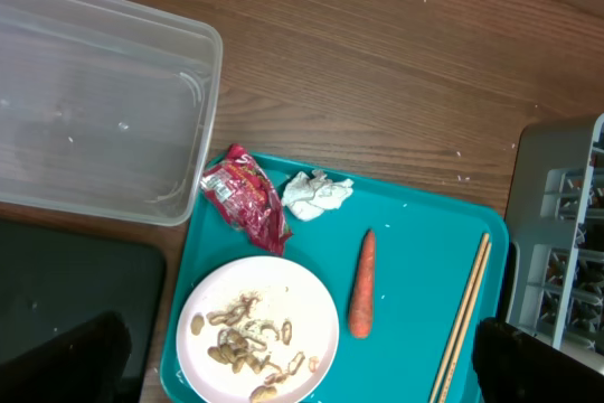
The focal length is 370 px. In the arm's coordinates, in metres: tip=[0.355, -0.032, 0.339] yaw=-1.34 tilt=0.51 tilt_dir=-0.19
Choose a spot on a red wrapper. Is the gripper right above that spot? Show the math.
Red wrapper: pixel (237, 186)
Where the gripper would land: (235, 232)
Offset right in the image ≈ 0.000 m
Offset up in the image ≈ 0.052 m
Image right, in the arm's axes = (cos(yaw), sin(yaw)) = (cos(-1.34), sin(-1.34)) = (0.229, -0.973)
Image up, in the arm's axes = (-sin(yaw), cos(yaw)) = (0.973, 0.229)
Move = offset right × image right + offset up × image up = 0.000 × (0.229, -0.973) + 0.052 × (0.973, 0.229) = (0.051, 0.012) m
Target = tip + move = (0.355, -0.032) + (0.051, 0.012) = (0.406, -0.020) m
Length of the move = √(0.051² + 0.012²) = 0.052 m
Lined up (within 0.02 m)? 0.052 ≥ 0.02, so no
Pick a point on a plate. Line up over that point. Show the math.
Plate: pixel (267, 278)
Where the gripper would land: (235, 232)
Offset right in the image ≈ 0.038 m
Offset up in the image ≈ -0.054 m
Image right, in the arm's axes = (cos(yaw), sin(yaw)) = (cos(-1.34), sin(-1.34)) = (0.229, -0.973)
Image up, in the arm's axes = (-sin(yaw), cos(yaw)) = (0.973, 0.229)
Move = offset right × image right + offset up × image up = 0.038 × (0.229, -0.973) + (-0.054) × (0.973, 0.229) = (-0.044, -0.049) m
Target = tip + move = (0.355, -0.032) + (-0.044, -0.049) = (0.311, -0.081) m
Length of the move = √((-0.044)² + (-0.049)²) = 0.066 m
Already lined up (within 0.02 m)? 0.066 ≥ 0.02, so no
